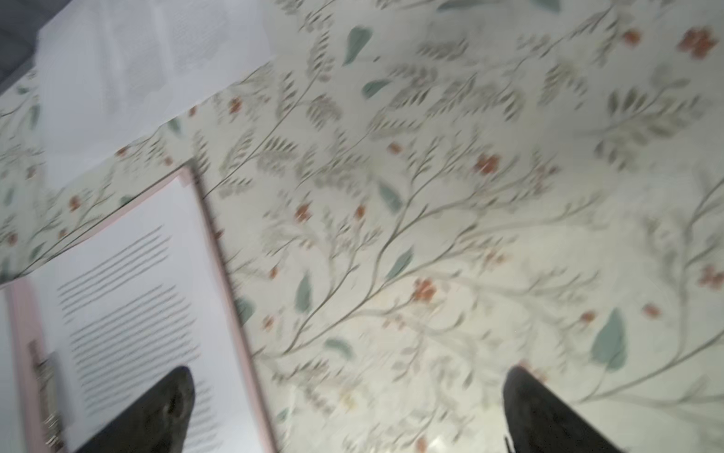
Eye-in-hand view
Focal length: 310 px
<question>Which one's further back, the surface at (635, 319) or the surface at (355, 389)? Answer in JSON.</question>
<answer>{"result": "surface at (355, 389)"}</answer>
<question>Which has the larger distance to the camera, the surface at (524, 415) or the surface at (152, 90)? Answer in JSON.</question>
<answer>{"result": "surface at (152, 90)"}</answer>
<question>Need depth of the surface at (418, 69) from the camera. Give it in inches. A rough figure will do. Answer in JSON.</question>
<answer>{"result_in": 9}</answer>
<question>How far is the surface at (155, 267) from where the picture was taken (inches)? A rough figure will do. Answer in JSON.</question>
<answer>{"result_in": 11}</answer>
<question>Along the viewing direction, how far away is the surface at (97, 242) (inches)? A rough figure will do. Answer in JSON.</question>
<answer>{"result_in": 12}</answer>
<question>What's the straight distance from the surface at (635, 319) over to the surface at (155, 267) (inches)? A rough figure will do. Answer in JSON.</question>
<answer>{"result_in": 14}</answer>
